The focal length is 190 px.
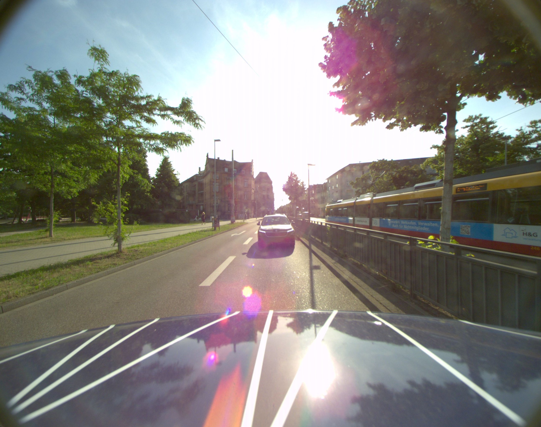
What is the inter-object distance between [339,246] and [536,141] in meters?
28.8

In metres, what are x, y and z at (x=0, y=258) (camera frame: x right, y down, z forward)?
(-9.67, 1.52, 6.77)

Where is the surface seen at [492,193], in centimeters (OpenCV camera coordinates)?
(840, -83, 724)

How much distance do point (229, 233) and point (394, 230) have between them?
13.2 meters

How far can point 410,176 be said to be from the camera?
3897 cm

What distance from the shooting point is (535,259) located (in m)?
5.98

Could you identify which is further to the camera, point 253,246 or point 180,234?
point 180,234

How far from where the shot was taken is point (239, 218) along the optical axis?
48474 mm

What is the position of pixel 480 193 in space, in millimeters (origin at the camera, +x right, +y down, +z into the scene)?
(8322, -882, 7562)

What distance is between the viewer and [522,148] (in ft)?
63.8

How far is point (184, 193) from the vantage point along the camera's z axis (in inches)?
2426

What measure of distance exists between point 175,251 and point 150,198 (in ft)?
80.1

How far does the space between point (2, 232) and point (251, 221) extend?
101 ft

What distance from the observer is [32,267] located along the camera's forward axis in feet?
19.2

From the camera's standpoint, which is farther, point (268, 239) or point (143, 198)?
point (143, 198)

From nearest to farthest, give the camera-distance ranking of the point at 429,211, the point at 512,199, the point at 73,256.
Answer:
1. the point at 73,256
2. the point at 512,199
3. the point at 429,211

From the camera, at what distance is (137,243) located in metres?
10.5

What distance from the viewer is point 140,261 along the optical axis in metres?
6.78

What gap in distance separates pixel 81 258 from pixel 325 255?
9015mm

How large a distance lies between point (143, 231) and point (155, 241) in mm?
6034

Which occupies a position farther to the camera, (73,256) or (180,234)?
(180,234)

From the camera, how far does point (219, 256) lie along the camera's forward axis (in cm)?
782

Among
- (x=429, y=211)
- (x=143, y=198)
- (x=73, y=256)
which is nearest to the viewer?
(x=73, y=256)
